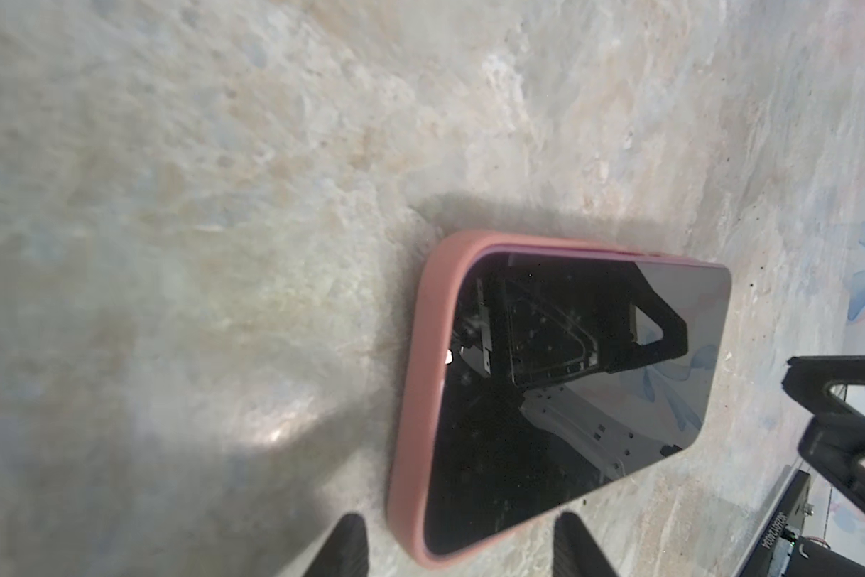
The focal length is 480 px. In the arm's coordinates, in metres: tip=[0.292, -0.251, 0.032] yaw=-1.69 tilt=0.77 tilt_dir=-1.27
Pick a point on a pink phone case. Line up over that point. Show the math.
Pink phone case: pixel (465, 246)
Where the gripper would land: (419, 509)
Error right in the picture ≈ 0.013 m
Error up in the picture ≈ 0.052 m
Picture right, in the arm's axes = (cos(yaw), sin(yaw)) = (cos(-1.69), sin(-1.69)) = (-0.119, -0.993)
Picture up, in the arm's axes = (-sin(yaw), cos(yaw)) = (0.993, -0.119)
Move = error right × picture right + error up × picture up = 0.013 × (-0.119, -0.993) + 0.052 × (0.993, -0.119) = (0.050, -0.019) m
New position = tip + move = (0.292, -0.251) + (0.050, -0.019) = (0.342, -0.270) m
Length of the move = √(0.050² + (-0.019)²) = 0.053 m
Already lined up (within 0.02 m)? 0.053 ≥ 0.02, so no
